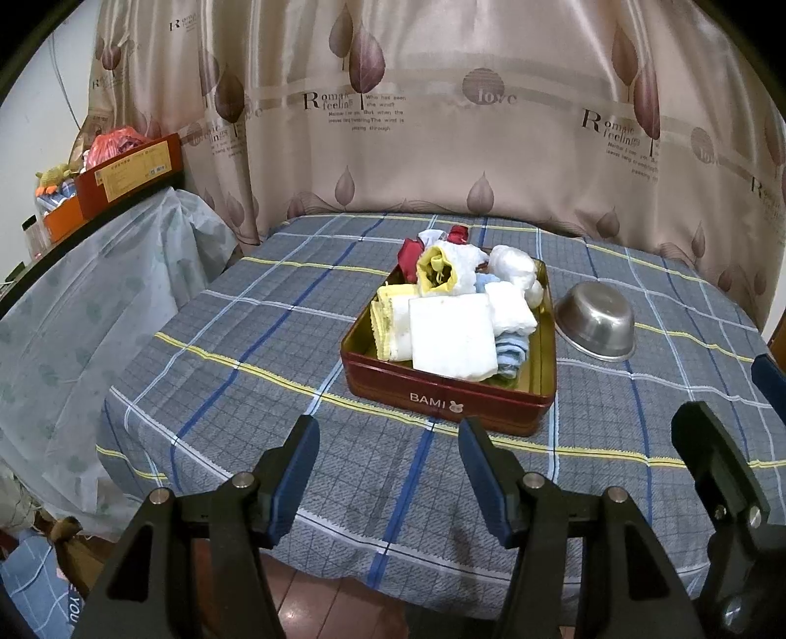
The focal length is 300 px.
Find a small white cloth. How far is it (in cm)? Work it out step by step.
Position in the image: (451, 331)
Opposite edges: (411, 341), (494, 336)
Apparent size = sqrt((494 - 411)^2 + (341 - 336)^2) = 83 px
True size ≈ 7.0 cm
Distance = focal length * true size / apparent size = 300 * 7.0 / 83 = 25.3 cm
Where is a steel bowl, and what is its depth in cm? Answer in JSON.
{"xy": [593, 316], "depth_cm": 28.0}
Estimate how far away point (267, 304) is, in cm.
38.4
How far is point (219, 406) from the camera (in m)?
0.25
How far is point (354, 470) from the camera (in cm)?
20.8
